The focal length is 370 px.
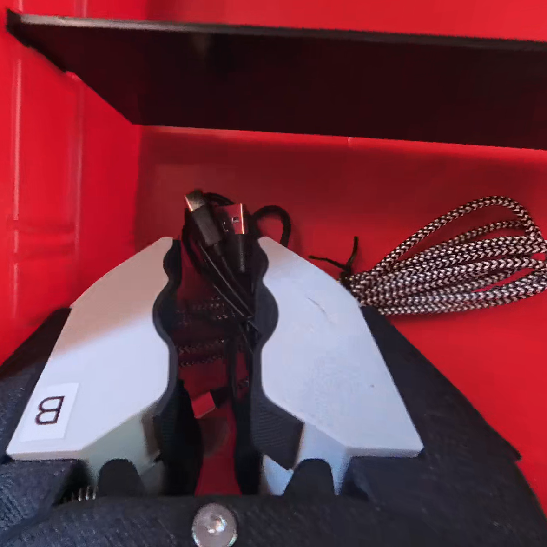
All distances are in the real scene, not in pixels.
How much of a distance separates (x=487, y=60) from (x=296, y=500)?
3.62 inches

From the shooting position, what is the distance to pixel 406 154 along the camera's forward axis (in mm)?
162

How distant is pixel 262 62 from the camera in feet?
0.288

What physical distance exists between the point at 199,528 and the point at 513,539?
1.70 inches

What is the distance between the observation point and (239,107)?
0.392 ft

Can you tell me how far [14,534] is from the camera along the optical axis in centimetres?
4.5

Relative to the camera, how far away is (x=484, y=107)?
11.4 centimetres

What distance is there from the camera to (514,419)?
0.592ft

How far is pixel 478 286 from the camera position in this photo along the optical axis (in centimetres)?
15.9

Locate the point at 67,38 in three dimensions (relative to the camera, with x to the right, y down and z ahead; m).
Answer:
(-0.045, -0.051, 0.075)

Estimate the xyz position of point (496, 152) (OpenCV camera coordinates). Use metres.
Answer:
(0.087, -0.049, 0.165)

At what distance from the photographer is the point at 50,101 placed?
88mm

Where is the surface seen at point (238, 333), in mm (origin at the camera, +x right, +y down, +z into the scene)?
(-15, 23, 143)

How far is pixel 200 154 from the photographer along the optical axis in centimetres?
15.4
